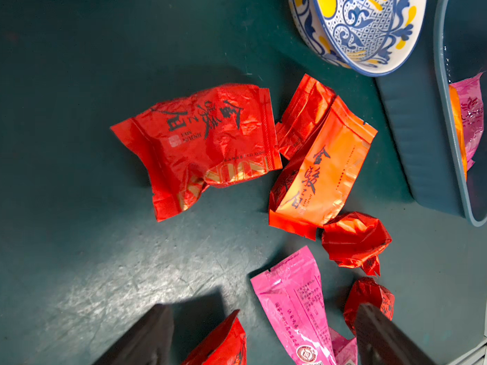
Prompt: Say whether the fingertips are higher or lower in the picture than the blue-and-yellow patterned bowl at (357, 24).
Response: Lower

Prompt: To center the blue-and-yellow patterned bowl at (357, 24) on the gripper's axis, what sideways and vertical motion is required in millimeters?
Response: Right by 75 millimeters, then up by 115 millimeters

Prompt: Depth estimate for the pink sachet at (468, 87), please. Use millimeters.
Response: 281 millimeters

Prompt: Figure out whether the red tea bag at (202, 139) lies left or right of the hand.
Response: Left

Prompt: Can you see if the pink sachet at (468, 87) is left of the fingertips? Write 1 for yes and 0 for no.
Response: 0

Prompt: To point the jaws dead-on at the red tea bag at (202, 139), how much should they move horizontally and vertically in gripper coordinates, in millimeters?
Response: Left by 35 millimeters, then up by 53 millimeters

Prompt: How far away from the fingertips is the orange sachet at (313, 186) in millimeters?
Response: 100 millimeters

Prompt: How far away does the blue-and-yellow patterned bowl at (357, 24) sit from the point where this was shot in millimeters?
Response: 191 millimeters

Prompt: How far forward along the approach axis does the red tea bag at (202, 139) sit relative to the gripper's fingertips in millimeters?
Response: 62 millimeters

